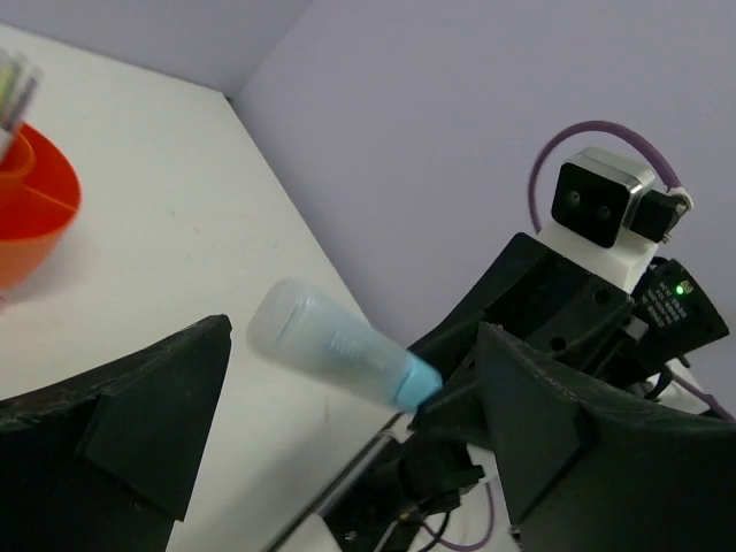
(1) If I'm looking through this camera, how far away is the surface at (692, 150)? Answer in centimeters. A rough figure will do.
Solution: Estimated at 61 centimeters.
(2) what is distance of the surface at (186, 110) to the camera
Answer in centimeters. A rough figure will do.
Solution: Somewhere near 77 centimeters.
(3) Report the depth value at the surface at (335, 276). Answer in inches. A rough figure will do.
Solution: It's 32 inches away.
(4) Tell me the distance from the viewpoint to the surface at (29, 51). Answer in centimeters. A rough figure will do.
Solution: 57 centimeters.
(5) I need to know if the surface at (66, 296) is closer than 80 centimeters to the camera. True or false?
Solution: true
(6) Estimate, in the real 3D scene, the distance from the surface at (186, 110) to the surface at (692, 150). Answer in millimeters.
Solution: Around 780 millimeters.
